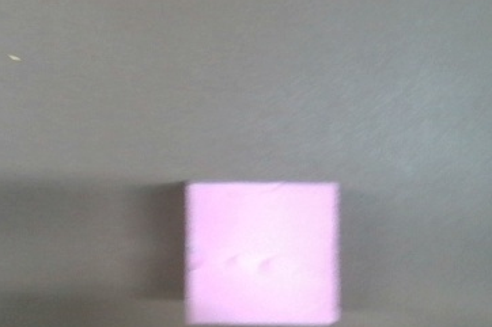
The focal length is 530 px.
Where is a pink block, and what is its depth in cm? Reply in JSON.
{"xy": [260, 239], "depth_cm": 22.3}
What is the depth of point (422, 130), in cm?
27.5
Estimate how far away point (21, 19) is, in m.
0.281
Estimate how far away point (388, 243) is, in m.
0.277
